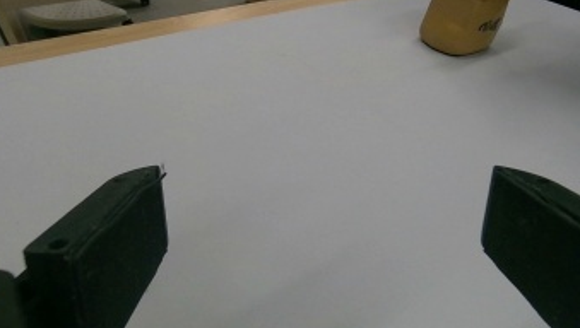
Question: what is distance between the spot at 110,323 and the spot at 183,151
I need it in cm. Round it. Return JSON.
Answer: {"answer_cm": 20}

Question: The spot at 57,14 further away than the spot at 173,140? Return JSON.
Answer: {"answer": true}

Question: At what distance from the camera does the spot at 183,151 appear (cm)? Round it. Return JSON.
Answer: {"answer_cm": 26}

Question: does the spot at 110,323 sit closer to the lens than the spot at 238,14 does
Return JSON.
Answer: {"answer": true}

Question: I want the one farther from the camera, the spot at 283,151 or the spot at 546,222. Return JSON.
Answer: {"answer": "spot at 283,151"}

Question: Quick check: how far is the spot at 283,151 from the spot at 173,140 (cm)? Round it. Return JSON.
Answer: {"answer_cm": 8}

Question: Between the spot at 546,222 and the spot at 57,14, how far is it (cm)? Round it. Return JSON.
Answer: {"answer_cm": 200}

